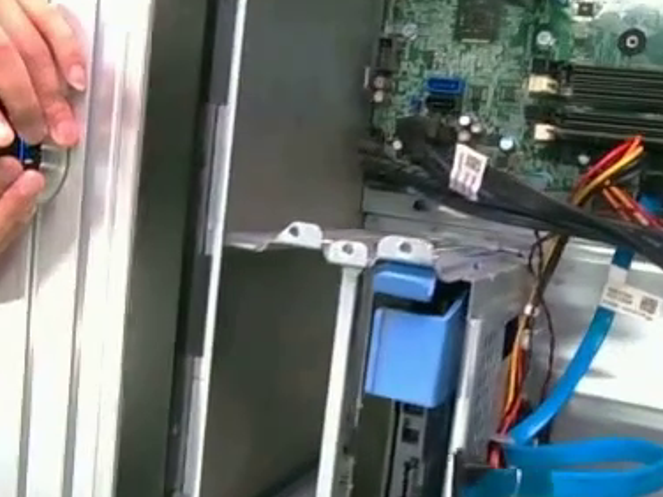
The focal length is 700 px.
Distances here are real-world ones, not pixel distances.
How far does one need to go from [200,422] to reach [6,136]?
261 mm

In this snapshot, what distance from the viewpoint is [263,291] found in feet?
0.93

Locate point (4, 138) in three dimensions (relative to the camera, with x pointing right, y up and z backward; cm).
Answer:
(-17.9, 6.1, -40.9)

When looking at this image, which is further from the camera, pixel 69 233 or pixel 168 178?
pixel 69 233

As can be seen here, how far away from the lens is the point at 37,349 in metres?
0.48

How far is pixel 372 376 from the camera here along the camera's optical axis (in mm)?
205

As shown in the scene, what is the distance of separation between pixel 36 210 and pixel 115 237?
2.44 inches

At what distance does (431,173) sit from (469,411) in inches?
4.08

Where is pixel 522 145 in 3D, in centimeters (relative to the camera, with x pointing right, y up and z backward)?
(8.9, 4.8, -31.9)

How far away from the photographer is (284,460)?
317mm

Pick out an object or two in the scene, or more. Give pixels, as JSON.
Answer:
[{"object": "blue wire", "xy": [579, 365]}]

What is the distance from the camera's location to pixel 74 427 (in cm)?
47.7

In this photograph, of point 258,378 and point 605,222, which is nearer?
point 605,222

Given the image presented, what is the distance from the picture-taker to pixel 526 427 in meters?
0.27

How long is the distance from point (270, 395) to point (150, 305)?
0.10 m

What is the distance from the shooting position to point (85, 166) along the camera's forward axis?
45.8cm

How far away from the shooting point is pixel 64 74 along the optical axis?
437 millimetres

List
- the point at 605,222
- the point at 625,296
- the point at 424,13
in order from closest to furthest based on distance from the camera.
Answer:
the point at 605,222, the point at 625,296, the point at 424,13
